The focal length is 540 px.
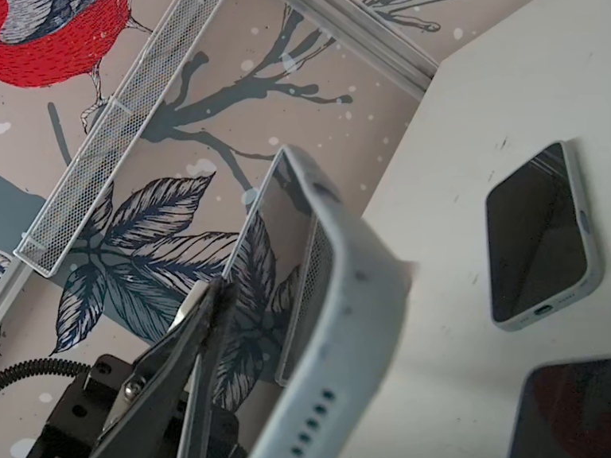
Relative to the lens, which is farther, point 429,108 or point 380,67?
point 380,67

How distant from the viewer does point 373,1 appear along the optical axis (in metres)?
0.852

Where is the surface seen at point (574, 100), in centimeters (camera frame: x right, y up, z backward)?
(21.5, 9.9, -53.7)

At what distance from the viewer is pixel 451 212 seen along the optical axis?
1.956ft

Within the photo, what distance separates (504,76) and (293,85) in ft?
0.978

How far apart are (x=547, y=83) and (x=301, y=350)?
0.571m

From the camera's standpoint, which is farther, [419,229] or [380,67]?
[380,67]

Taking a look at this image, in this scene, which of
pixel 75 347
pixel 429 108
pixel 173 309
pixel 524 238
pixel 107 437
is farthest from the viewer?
pixel 429 108

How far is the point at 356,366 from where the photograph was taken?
0.074m

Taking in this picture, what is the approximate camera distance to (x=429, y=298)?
53.5cm

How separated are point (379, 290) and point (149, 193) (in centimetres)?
71.8

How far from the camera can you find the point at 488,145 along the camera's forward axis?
2.024 feet

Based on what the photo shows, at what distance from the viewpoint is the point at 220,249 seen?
2.570 ft

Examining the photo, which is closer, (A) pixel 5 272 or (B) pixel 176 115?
(A) pixel 5 272

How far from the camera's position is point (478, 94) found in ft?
2.317

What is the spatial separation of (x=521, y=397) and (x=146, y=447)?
0.259 m

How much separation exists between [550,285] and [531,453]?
11.3cm

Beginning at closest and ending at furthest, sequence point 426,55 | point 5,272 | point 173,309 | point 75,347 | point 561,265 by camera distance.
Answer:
point 561,265, point 5,272, point 75,347, point 173,309, point 426,55

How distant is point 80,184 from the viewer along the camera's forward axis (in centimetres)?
66.9

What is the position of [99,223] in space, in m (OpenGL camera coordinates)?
(-0.292, 0.008, -0.718)

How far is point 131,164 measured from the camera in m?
0.745

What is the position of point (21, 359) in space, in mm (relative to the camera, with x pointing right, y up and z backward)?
(-385, -166, -656)
